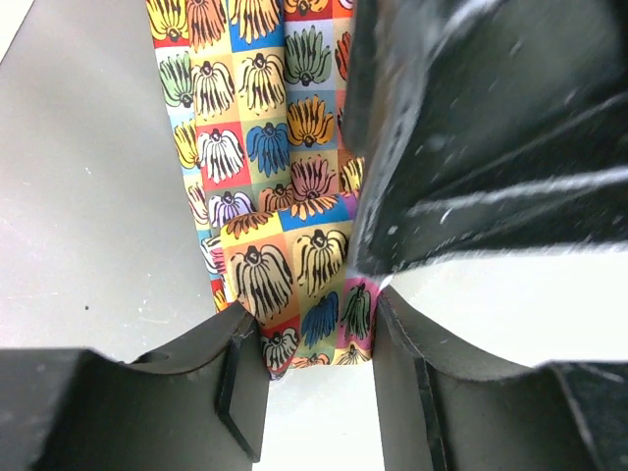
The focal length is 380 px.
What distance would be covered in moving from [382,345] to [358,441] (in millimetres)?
111

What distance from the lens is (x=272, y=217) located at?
107 mm

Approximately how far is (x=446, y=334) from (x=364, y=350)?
0.139ft

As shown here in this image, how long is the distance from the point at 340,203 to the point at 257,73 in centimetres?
5.7

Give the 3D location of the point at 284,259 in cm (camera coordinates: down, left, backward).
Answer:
(0.6, 0.9, -10.3)

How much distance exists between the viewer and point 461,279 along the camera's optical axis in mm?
163

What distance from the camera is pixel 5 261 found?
161mm

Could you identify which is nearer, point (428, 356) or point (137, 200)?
point (428, 356)

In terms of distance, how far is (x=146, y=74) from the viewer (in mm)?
141

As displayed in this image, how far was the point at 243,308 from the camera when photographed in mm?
107

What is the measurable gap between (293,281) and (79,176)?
0.107 metres

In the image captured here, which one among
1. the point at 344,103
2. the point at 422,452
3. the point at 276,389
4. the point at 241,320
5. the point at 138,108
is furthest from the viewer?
the point at 276,389

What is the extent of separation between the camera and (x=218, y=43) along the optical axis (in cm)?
13.0

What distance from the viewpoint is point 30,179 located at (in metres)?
0.152

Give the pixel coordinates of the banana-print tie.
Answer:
(266, 147)

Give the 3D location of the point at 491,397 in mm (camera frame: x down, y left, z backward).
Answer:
(17, -19, -41)

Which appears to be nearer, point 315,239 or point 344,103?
point 315,239

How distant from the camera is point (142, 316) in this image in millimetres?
168
